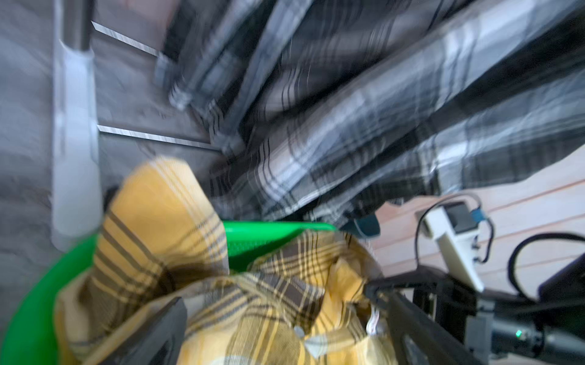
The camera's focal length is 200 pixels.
**Question:** Estimate the camera's range to the spot at pixel [296, 326]. Use cm. Reply in plain English.
**Answer:** The spot at pixel [296, 326] sits 21.5 cm from the camera.

**Question:** Taking the spot at pixel [427, 321] as the reference, how far behind it is the spot at pixel [294, 200] in depth? Use cm. Reply in plain English.
**Answer:** The depth of the spot at pixel [294, 200] minus the depth of the spot at pixel [427, 321] comes out to 17.0 cm.

**Question:** Can you tell how far the spot at pixel [497, 167] is from the camera? Use cm. Reply in plain English.
**Answer:** In camera coordinates, the spot at pixel [497, 167] has a depth of 22.6 cm.

**Question:** Give me the direct distance from the spot at pixel [120, 203] to the spot at pixel [294, 200]. Use cm. Reply in plain English.
**Answer:** The vector from the spot at pixel [120, 203] to the spot at pixel [294, 200] has a length of 16.1 cm.

